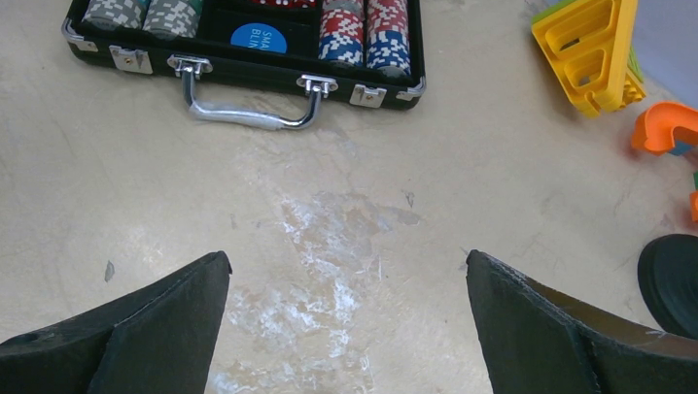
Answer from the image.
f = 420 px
Find the real distance, not the image one, between point (591, 338) and point (228, 228). Tell me briefly.
282 mm
Camera-to-point (352, 88) range? Tell me briefly.
Estimated at 368 mm.
Quick one: depth of point (228, 228)? Tell me briefly.
322 mm, roughly.
